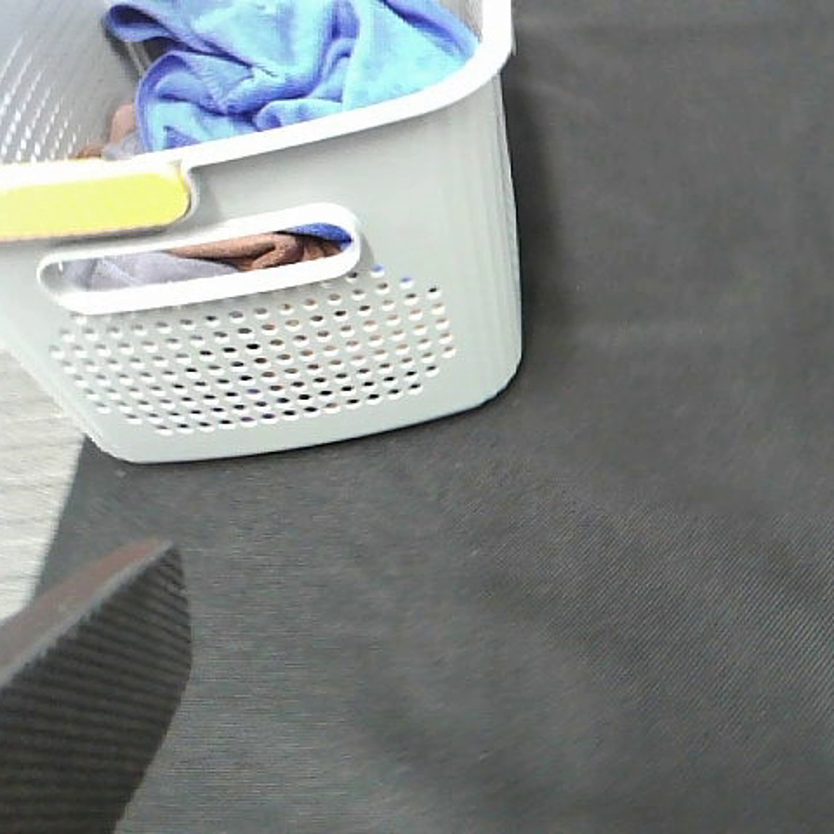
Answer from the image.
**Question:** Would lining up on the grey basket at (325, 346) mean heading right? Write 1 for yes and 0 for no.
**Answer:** 0

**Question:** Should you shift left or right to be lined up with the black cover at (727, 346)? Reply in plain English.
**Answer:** To center on the black cover at (727, 346), the arm must translate right.

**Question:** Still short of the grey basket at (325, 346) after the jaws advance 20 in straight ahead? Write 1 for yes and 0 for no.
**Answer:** 0

